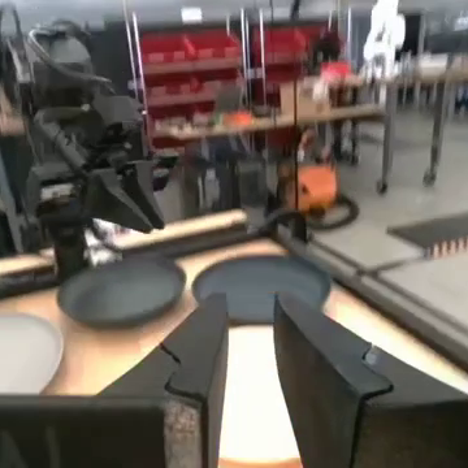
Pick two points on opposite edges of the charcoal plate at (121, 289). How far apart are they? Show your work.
True size ≈ 17.4 cm
Edge pixels: (64, 311), (185, 275)
Size in the image = √((185 - 64)² + (311 - 275)²) = 126 px
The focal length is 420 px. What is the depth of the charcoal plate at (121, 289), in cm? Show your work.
Distance from the camera = focal length · true size / size in the image = 420 · 17.4 / 126 = 58.0 cm
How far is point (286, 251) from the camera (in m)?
0.707
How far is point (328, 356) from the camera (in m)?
0.070
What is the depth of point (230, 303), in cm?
56.3
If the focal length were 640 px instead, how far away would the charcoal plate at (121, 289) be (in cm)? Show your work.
Distance from the camera = focal length · true size / size in the image = 640 · 17.4 / 126 = 88.4 cm
